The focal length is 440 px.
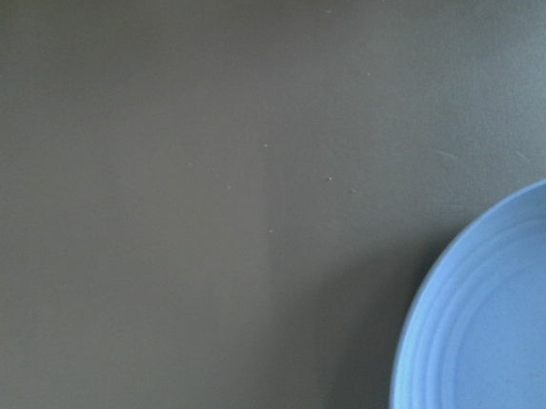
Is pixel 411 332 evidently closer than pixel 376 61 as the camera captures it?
Yes

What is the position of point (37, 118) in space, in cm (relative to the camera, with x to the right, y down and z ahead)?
(-11.6, -4.2, 21.7)

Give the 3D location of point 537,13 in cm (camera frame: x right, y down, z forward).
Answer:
(15.3, -11.0, 25.8)

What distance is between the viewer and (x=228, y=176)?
22.7 cm

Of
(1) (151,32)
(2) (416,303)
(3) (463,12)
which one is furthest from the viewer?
(3) (463,12)

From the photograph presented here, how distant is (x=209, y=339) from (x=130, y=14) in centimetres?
17.0

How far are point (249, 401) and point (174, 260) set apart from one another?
0.080m

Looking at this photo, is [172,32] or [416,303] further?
[172,32]

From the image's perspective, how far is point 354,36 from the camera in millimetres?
242

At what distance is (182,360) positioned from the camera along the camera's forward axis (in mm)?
216

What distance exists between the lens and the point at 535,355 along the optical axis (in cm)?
23.5

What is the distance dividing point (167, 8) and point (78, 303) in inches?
6.14

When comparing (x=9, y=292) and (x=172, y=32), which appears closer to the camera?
(x=9, y=292)

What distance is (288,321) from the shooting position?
0.736ft

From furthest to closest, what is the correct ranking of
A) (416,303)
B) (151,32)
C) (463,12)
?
(463,12)
(151,32)
(416,303)

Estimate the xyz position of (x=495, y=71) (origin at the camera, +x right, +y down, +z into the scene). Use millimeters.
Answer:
(125, -75, 251)

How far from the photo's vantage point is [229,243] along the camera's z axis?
0.224 metres

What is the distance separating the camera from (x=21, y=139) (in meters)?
0.215

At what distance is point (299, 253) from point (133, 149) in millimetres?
99

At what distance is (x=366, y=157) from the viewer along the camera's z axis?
237 mm

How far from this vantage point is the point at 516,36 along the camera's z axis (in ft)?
0.837

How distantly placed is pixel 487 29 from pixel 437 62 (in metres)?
0.037

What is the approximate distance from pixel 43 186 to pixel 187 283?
0.277ft
